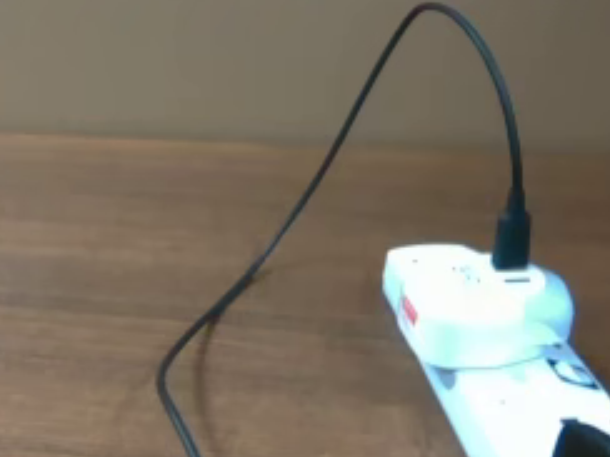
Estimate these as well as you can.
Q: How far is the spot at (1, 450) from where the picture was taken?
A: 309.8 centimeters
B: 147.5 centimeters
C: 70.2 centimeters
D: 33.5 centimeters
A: D: 33.5 centimeters
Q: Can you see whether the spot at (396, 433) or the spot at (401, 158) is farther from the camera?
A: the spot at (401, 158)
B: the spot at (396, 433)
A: A: the spot at (401, 158)
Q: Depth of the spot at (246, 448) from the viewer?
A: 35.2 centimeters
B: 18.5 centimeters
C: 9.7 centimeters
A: A: 35.2 centimeters
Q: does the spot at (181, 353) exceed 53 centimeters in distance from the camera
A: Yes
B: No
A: B: No
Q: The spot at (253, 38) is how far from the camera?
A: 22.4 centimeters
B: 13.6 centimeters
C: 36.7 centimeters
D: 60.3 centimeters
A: D: 60.3 centimeters
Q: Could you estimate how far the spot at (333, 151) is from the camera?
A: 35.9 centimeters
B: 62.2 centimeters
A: B: 62.2 centimeters
